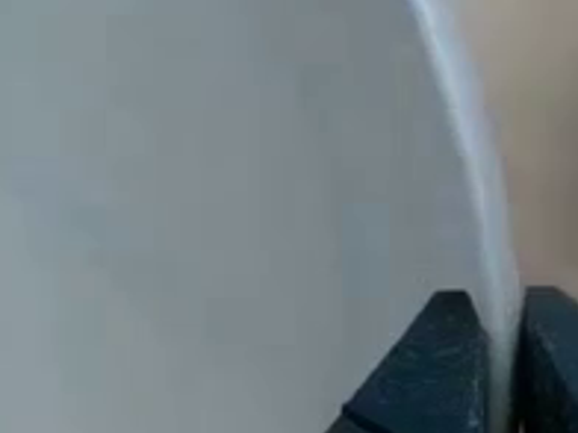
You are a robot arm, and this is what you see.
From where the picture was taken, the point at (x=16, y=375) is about 7.4 inches away.
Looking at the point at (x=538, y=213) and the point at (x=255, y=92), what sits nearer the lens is the point at (x=255, y=92).
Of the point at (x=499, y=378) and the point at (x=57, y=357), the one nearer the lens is the point at (x=499, y=378).
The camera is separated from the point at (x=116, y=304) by 7.0 inches.
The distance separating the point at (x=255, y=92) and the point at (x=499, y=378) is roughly 2.8 inches.
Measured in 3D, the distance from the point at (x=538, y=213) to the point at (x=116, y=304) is 5.8 inches.
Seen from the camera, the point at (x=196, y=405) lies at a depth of 6.6 inches.
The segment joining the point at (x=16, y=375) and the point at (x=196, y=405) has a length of 1.6 inches.
